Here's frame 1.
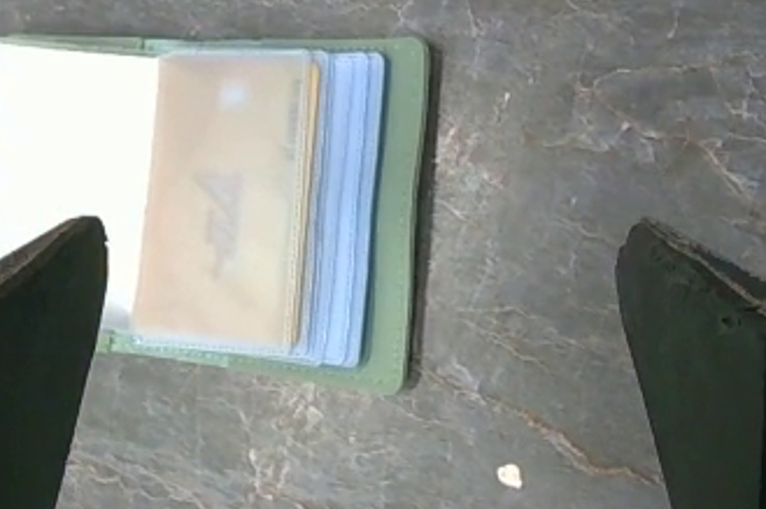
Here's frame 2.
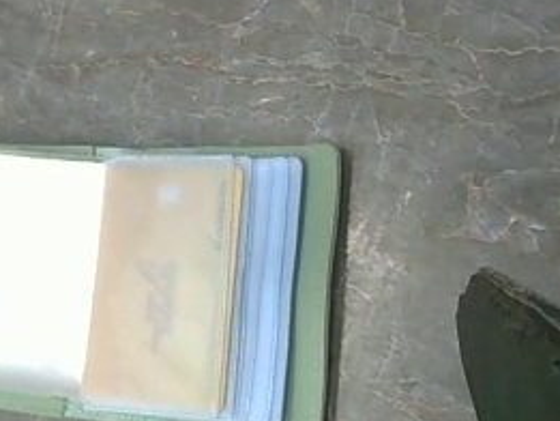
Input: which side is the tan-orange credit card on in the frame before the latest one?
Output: Left.
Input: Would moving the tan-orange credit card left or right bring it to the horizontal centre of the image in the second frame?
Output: Right.
